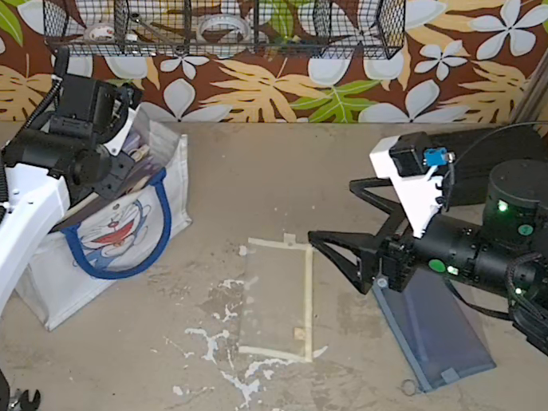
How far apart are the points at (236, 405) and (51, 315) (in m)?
0.33
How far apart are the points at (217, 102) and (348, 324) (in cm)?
53.7
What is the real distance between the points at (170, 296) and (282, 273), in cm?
19.8
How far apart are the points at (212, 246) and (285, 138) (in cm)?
32.3
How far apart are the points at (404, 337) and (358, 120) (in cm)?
51.4
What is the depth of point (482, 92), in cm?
119.0
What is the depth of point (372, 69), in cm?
116.5
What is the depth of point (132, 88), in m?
0.77
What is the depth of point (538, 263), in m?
0.47
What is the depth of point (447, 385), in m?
0.88
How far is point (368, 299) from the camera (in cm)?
98.2
